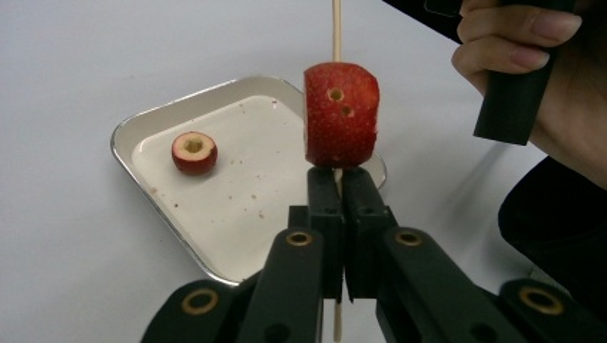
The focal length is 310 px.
Depth of pixel (493, 285) from the viewer? Answer: Estimated at 8.1 in.
Distance of the red fruit chunk located at (341, 113) from the lens? Answer: It's roughly 3.4 in from the lens.
Estimate the distance from the camera to pixel (441, 210). Answer: I'd say 9.4 in.
Compared with pixel (168, 105), is pixel (112, 219) closer to the camera? (yes/no) Answer: yes
